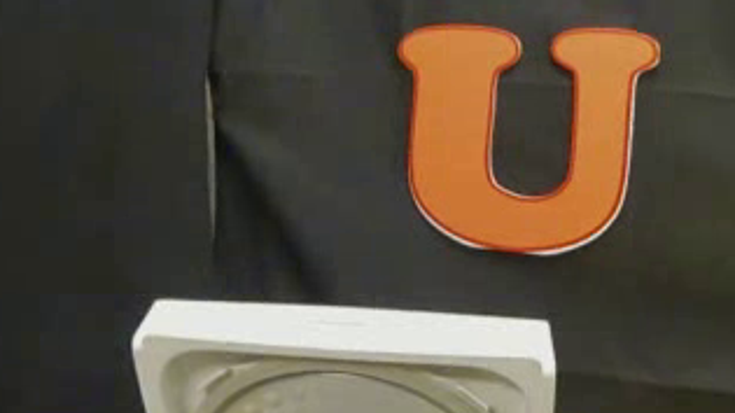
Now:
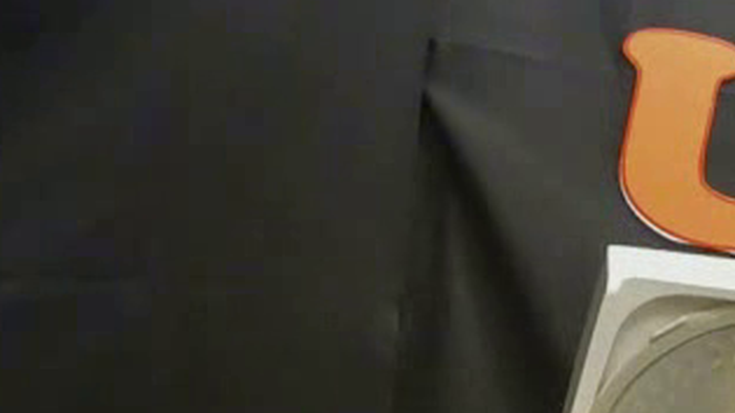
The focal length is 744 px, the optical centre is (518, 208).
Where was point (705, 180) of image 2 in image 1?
[495, 180]
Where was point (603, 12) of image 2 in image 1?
[379, 18]
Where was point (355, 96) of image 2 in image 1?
[145, 141]
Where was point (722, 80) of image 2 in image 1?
[499, 70]
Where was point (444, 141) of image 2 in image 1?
[242, 172]
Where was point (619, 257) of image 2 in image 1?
[152, 320]
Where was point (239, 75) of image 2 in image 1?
[17, 143]
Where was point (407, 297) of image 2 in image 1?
hidden
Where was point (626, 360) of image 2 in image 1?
out of view
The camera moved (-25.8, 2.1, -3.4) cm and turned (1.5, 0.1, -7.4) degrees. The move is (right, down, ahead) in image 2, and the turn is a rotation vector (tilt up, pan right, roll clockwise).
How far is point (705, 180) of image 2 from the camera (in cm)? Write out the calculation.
Same point in image 1: (495, 180)
Lens distortion: small
Without the rotation = (495, 180) rotated by (-1.5, -0.1, 7.4) degrees = (496, 197)
Disparity in x = 496 - 705 = -209 px
Pixels from centre = 496 - 518 = -22 px
Depth = (focal length * move right - pixels from centre * move ahead) / disparity = (744 * (-25.8) - (-22) * (-3.4)) / (-209) = (-19195.2 - 74.8) / (-209) = -19270 / (-209) = 92.2 cm
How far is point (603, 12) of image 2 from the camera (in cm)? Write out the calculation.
Same point in image 1: (379, 18)
Lens distortion: too large to triangulate
Estimated depth ≈ 95.3 cm
